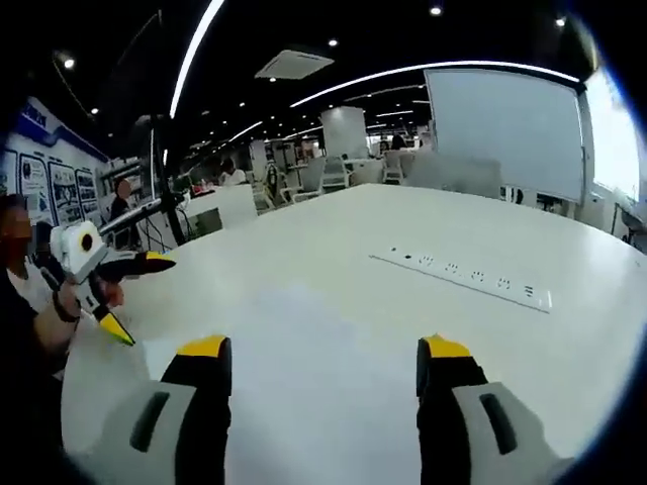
> the spot at (266, 285) further than 0.2 m from cam
Reply YES or NO.
YES.
> depth check: the spot at (290, 332) vs the spot at (177, 233), which is farther
The spot at (177, 233).
> what is distance of the spot at (246, 390) to the camera
0.140 m.
